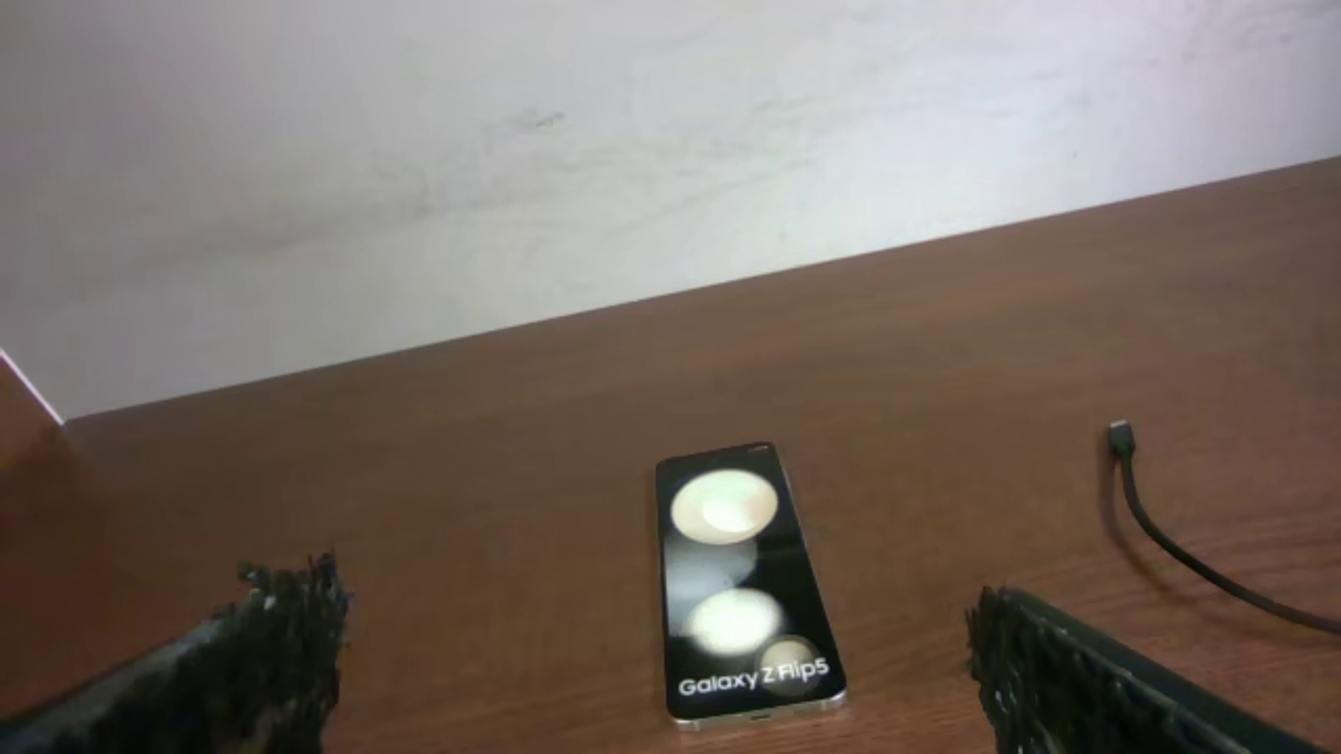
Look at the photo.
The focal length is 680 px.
[request] How broad is the black phone at pixel x=744, y=581?
[reply] 0.071 m.
